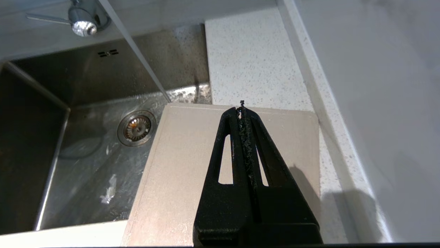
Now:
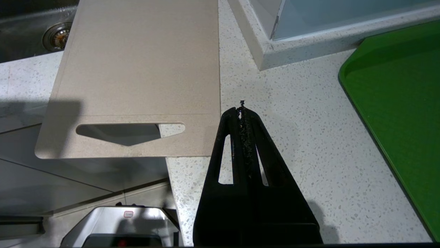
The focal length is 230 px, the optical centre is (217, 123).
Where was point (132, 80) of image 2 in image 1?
out of view
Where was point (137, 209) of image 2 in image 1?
out of view
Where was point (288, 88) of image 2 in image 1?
out of view
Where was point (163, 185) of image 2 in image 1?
out of view
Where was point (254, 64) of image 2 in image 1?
out of view
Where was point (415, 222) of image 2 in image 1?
out of view
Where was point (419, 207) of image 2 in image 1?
out of view
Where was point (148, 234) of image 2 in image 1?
out of view
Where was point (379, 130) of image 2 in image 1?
out of view
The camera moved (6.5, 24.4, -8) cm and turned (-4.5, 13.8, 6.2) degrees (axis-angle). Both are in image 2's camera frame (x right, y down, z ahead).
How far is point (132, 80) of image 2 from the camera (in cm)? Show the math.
In image 1: out of view, so can't triangulate
Depth ≈ 34.9 cm
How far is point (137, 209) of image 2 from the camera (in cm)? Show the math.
In image 1: out of view, so can't triangulate
Depth ≈ 87.7 cm
